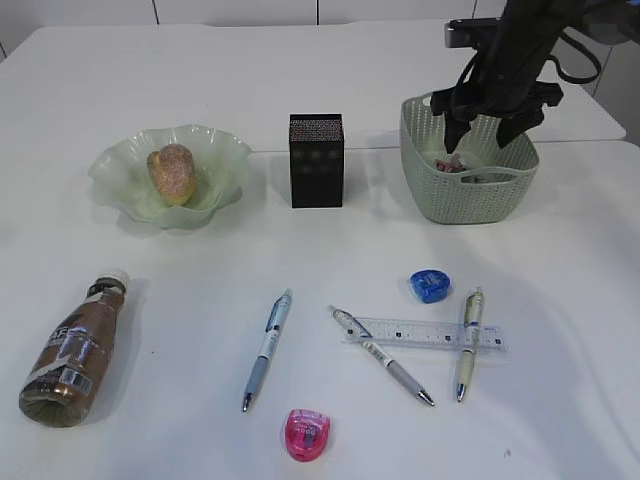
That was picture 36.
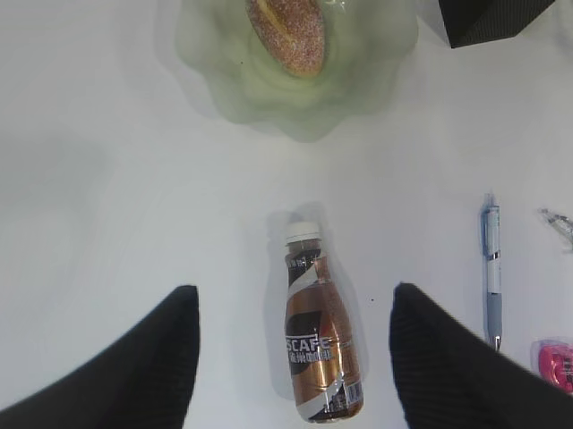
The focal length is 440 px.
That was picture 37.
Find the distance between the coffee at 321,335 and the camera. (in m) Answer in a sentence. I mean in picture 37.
From the look of it, the coffee at 321,335 is 0.361 m from the camera.
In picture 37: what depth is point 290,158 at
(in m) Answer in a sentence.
Point 290,158 appears at a camera distance of 0.438 m.
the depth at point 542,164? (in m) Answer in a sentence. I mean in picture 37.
In camera coordinates, point 542,164 has a depth of 0.448 m.
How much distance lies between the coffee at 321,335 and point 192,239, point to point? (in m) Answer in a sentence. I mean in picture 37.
In the real scene, the coffee at 321,335 and point 192,239 are separated by 0.153 m, point to point.
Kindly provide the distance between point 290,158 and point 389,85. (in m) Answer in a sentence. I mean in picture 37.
The estimated distance from point 389,85 to point 290,158 is 0.126 m.
